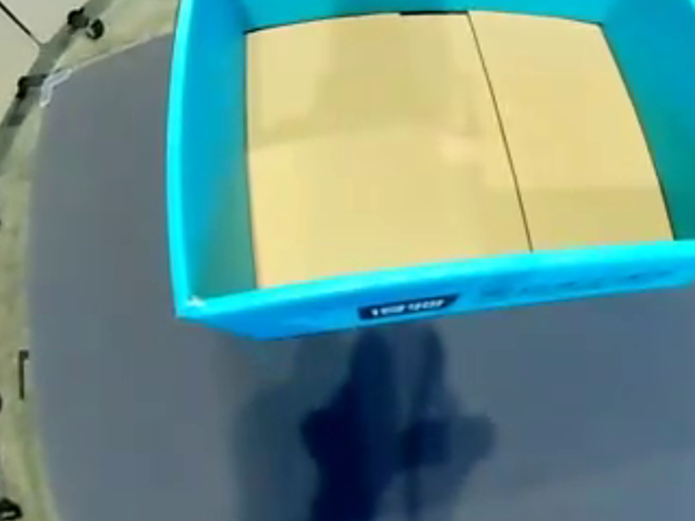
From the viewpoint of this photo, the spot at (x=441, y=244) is 34 cm away.
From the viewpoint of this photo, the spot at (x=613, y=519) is 28 cm away.
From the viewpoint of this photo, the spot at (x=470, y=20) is 40 cm away.
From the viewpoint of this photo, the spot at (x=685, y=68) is 28 cm away.
